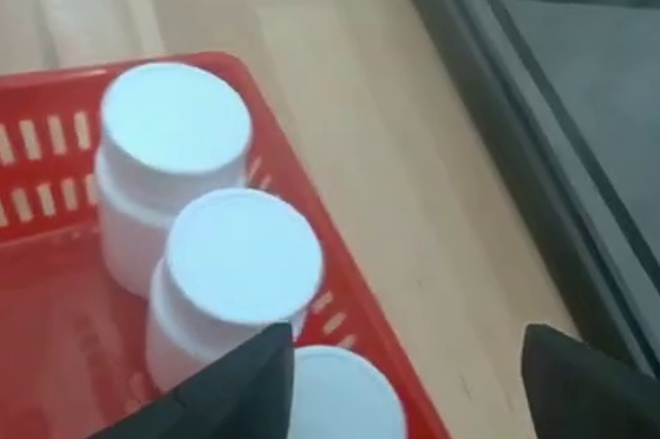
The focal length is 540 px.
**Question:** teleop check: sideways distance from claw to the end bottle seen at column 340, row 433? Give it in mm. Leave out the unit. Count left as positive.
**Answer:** 13

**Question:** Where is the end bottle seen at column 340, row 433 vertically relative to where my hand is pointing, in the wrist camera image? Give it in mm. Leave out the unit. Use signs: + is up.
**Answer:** -15

